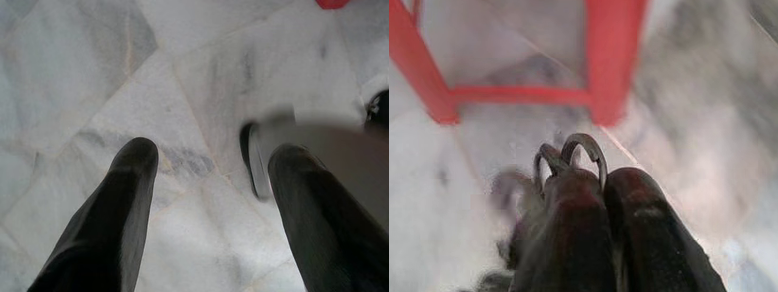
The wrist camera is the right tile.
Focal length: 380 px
Prompt: Relative to the camera, is the spot at pixel [645, 230] farther off than the spot at pixel [761, 39]? Write 1 for yes and 0 for no.
Response: 0

Prompt: Can you tell how far the spot at pixel [631, 120] is from the camera, in inches?
Response: 26.1

Prompt: Next: the spot at pixel [588, 221] or the spot at pixel [647, 86], which is closer to the camera?
Response: spot at pixel [588, 221]

Prompt: Estimate the distance between the camera and the spot at pixel [567, 69]. Answer in inches.
Response: 26.4

Prompt: Check: the spot at pixel [466, 181] nearer than 10 inches to camera? Write 1 for yes and 0 for no.
Response: 0

